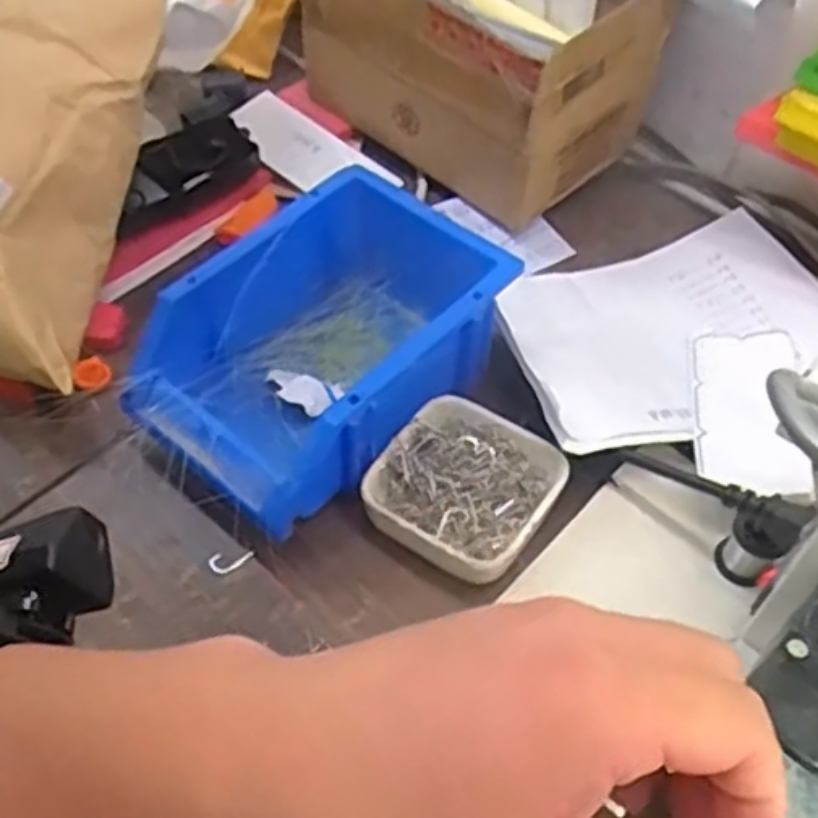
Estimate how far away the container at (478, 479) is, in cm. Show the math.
Endpoints: (391, 438), (538, 530)
True size ≈ 8.6 cm
Size in pixels = √((538 − 391)² + (530 − 438)²) = 173 px
Focal length ≈ 950 px
Depth = focal length × true size ÷ size in pixels = 950 × 8.6 ÷ 173 = 47.2 cm
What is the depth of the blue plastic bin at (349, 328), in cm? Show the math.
Endpoints: (185, 463), (456, 223)
True size ≈ 19.0 cm
Size in pixels = √((456 − 185)² + (463 − 223)²) = 362 px
Depth = focal length × true size ÷ size in pixels = 950 × 19.0 ÷ 362 = 49.9 cm
